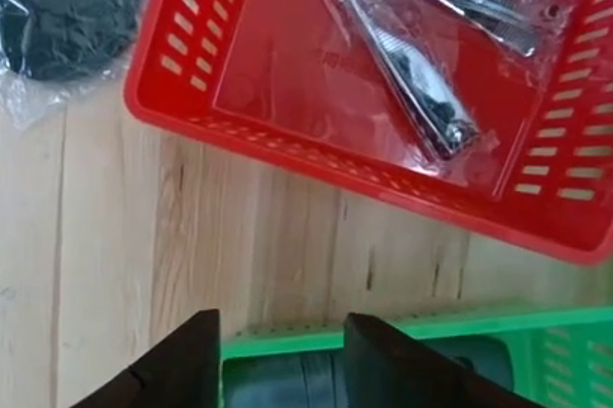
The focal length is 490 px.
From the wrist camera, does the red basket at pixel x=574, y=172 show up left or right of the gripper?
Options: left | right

right

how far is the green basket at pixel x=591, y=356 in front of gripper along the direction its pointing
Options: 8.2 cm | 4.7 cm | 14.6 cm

4.7 cm

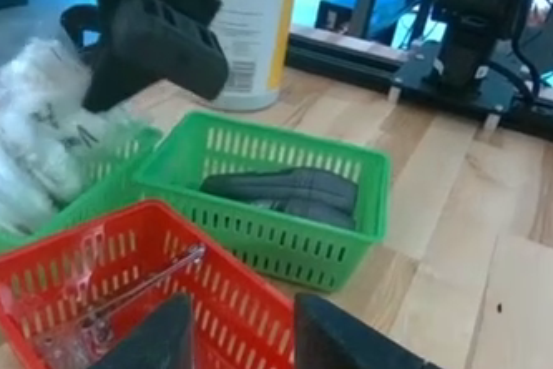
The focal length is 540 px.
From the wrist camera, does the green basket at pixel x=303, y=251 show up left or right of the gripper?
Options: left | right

right

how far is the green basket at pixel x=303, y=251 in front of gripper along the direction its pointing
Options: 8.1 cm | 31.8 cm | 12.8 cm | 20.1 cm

20.1 cm

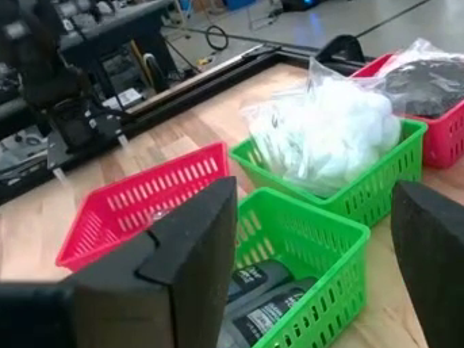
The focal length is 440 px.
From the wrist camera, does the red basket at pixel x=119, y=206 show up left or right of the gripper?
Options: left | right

left

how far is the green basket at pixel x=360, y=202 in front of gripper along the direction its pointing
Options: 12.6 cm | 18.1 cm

18.1 cm

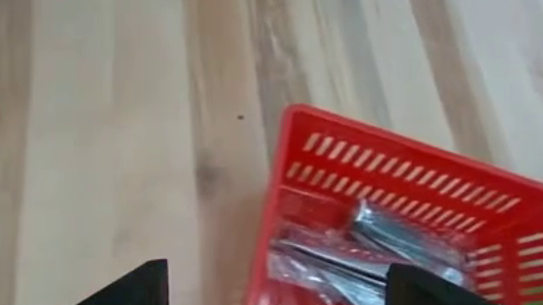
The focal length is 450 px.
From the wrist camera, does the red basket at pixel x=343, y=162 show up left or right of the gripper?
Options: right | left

right

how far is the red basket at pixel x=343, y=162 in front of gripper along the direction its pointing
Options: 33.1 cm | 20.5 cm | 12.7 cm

12.7 cm

